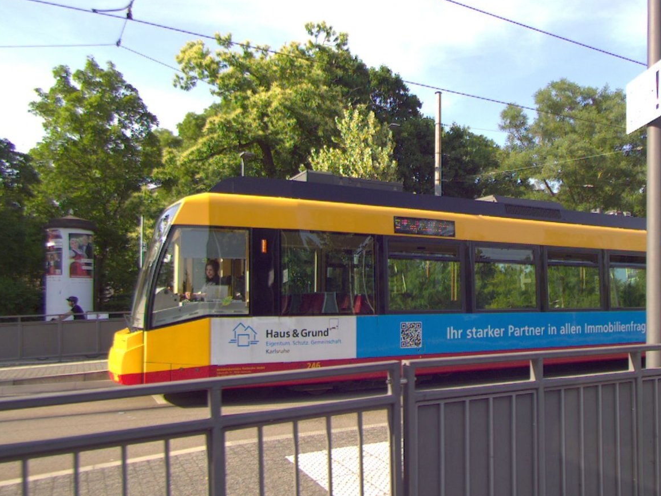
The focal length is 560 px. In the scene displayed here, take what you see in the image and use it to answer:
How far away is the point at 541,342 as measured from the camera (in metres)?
10.5

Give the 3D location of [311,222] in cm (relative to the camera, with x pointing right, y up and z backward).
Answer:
(-27, 37, -878)

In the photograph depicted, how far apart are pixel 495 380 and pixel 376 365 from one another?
2.43 m

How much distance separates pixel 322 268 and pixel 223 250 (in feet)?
10.9

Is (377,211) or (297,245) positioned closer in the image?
(377,211)

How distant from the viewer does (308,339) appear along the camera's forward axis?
8.59 metres

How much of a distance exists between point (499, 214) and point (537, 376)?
10.0 ft

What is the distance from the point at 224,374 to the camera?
816 cm

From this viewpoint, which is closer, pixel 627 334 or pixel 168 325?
pixel 168 325

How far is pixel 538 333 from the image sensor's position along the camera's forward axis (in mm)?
10442

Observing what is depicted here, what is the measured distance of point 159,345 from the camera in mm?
8063

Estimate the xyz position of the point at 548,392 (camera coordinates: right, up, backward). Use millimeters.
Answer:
(3467, -2202, -8531)

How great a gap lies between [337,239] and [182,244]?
12.5 ft

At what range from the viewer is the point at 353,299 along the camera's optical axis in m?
11.4

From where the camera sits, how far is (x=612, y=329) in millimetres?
11290

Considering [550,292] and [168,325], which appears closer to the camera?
[168,325]

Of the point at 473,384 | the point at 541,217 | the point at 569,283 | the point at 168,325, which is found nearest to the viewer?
the point at 168,325

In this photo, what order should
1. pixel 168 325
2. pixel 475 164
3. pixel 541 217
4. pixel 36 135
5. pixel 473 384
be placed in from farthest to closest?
pixel 475 164 > pixel 36 135 > pixel 541 217 > pixel 473 384 > pixel 168 325

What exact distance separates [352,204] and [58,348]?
24.3ft

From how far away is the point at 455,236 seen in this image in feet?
32.4

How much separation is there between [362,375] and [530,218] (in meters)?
4.60

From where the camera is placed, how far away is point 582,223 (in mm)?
11243

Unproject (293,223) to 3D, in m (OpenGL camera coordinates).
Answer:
(-0.54, 0.35, -8.67)
